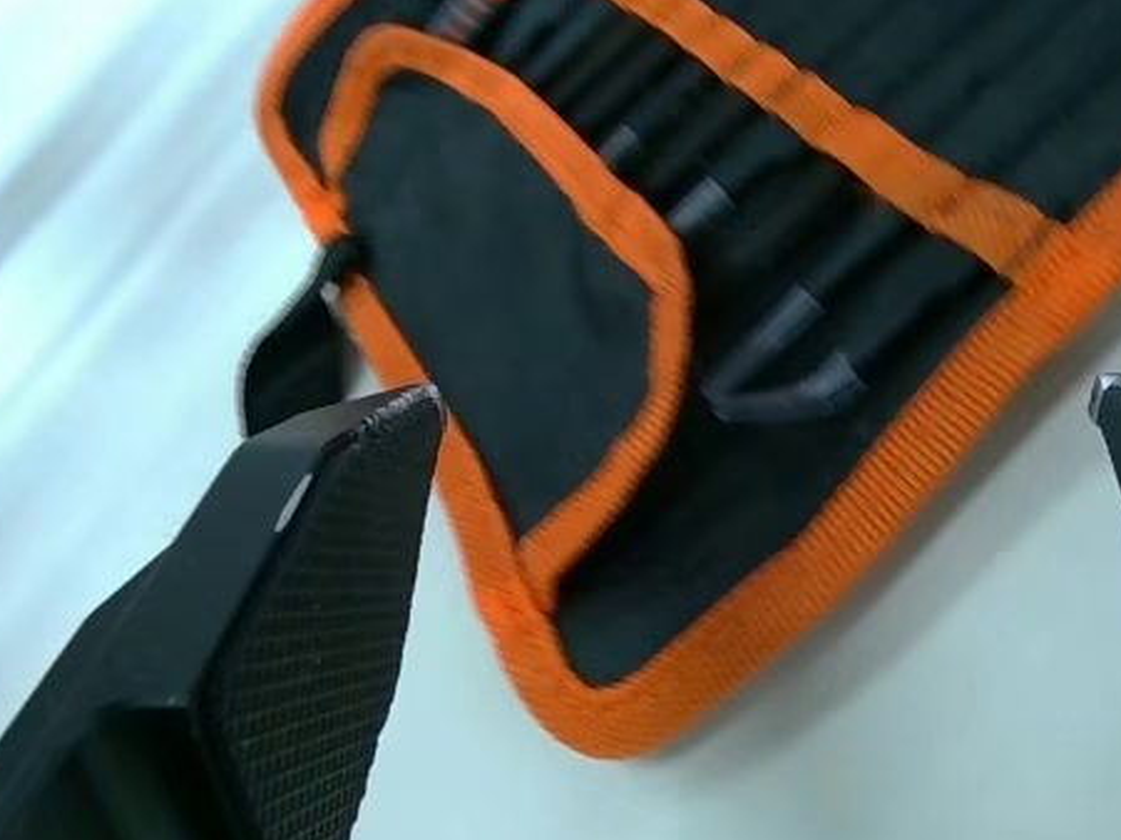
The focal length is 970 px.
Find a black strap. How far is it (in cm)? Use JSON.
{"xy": [299, 364], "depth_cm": 21.7}
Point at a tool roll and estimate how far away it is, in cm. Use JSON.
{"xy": [732, 110], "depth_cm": 18.0}
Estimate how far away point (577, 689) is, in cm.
14.4
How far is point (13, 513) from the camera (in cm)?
28.1
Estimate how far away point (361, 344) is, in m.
0.213
